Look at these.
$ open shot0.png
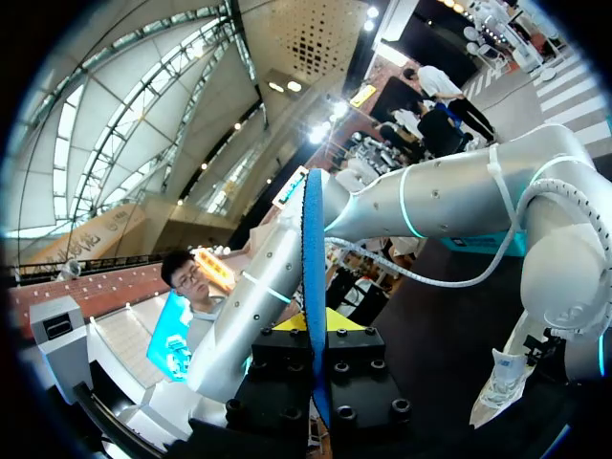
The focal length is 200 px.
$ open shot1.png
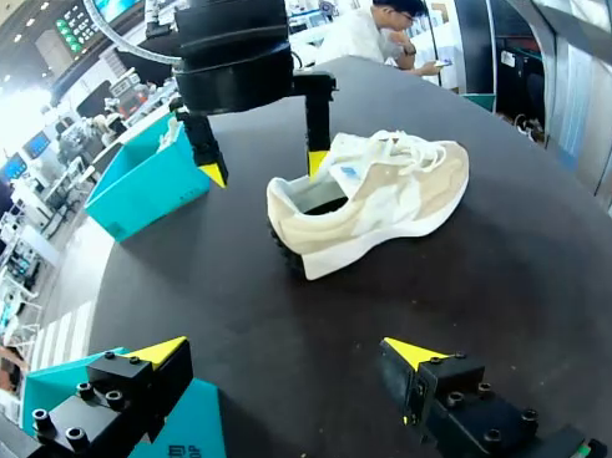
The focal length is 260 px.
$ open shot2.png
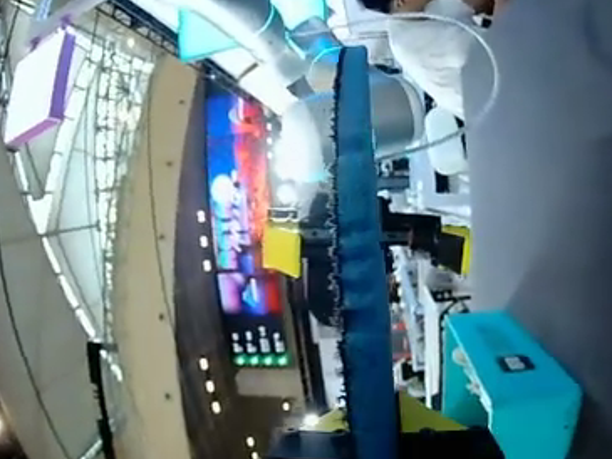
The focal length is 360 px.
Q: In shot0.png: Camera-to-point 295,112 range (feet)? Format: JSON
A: {"result_ft": 18.5}
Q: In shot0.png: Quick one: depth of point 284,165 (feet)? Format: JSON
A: {"result_ft": 22.1}
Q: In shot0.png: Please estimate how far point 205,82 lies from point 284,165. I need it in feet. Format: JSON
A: {"result_ft": 13.1}
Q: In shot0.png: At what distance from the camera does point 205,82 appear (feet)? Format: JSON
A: {"result_ft": 10.6}
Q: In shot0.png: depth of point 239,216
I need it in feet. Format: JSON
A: {"result_ft": 23.6}
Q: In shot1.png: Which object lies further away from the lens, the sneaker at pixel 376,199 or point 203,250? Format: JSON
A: {"result": "point 203,250"}
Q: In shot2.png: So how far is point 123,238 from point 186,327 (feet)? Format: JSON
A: {"result_ft": 6.5}
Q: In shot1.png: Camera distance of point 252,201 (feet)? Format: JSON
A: {"result_ft": 1.5}
